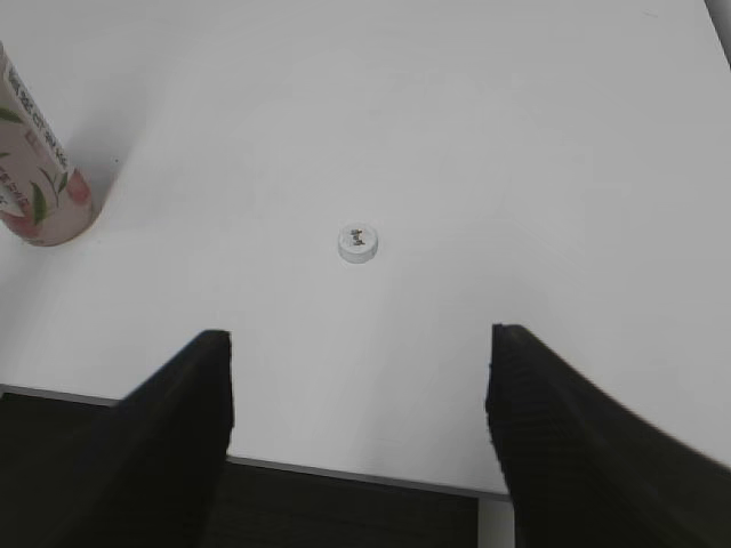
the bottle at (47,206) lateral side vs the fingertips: left
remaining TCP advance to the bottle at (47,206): 284 millimeters
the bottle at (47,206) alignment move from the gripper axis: left by 218 millimeters, down by 62 millimeters
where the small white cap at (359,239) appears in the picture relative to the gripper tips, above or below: above
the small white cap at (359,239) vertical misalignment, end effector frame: down by 89 millimeters
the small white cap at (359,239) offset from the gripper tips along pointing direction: 283 millimeters
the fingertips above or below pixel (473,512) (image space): above
